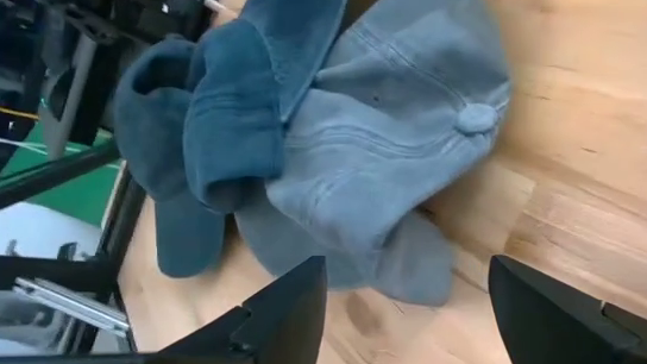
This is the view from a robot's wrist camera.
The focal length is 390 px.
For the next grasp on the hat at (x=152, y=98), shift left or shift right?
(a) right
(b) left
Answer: (b) left
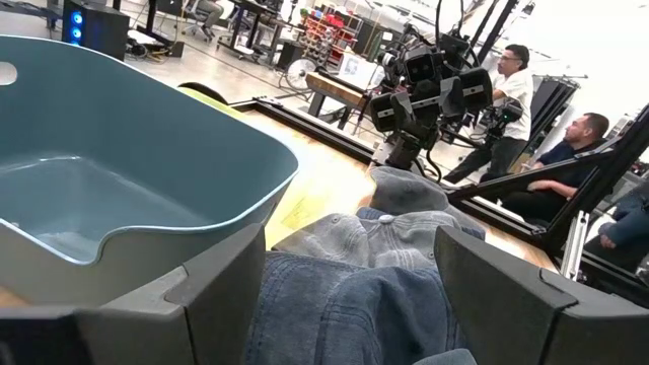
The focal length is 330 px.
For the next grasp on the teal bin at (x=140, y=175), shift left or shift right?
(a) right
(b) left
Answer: (b) left
